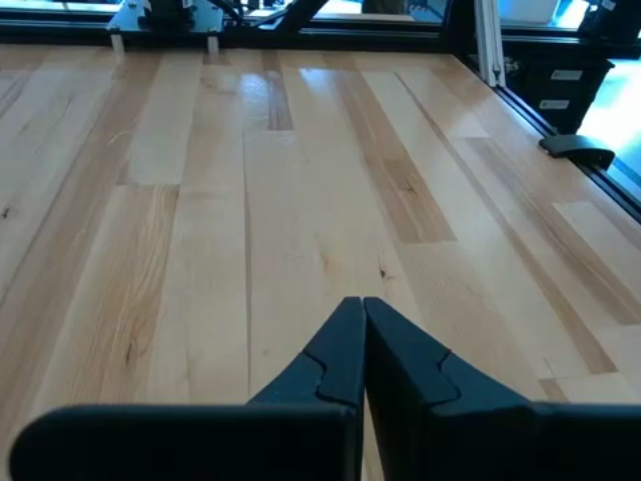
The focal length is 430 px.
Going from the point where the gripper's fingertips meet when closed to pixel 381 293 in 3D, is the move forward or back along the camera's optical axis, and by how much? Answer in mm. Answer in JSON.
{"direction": "forward", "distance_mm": 134}

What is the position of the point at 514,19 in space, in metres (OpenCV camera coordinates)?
(0.288, -0.328, 0.635)

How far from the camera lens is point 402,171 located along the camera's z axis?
1.134 feet

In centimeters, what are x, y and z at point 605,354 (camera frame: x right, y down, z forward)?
(14.7, 5.9, 21.9)

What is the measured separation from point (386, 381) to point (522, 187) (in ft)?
1.01

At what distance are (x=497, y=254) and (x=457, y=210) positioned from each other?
0.05m

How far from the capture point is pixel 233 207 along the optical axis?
29.6 cm

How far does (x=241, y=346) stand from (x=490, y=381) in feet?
0.53

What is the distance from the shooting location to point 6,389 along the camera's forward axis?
0.610ft

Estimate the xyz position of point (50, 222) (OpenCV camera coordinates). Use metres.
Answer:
(-0.171, -0.011, 0.273)

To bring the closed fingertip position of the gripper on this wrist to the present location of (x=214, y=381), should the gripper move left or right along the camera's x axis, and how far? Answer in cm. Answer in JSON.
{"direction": "left", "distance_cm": 5.9}

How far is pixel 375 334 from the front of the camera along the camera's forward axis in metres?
0.08

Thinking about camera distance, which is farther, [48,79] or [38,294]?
[48,79]

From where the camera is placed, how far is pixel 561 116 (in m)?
0.66

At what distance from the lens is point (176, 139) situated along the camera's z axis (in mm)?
363

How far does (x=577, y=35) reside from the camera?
62.4 centimetres

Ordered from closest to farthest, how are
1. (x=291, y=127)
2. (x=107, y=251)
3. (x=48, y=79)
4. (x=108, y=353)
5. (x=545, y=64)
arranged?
(x=108, y=353) → (x=107, y=251) → (x=291, y=127) → (x=48, y=79) → (x=545, y=64)

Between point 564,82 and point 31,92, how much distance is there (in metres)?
0.68

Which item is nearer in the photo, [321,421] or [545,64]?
[321,421]

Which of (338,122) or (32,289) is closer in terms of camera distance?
(32,289)

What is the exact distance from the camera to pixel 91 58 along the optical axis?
19.53 inches

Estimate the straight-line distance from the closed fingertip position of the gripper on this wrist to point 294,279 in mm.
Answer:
141

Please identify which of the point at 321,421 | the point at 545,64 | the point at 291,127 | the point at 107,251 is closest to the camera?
the point at 321,421

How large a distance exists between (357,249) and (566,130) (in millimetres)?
574

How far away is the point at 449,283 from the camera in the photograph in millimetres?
252

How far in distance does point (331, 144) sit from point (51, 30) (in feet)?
1.30

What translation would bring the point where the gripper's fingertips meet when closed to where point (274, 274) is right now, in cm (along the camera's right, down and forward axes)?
(-3.8, 0.0, 14.0)
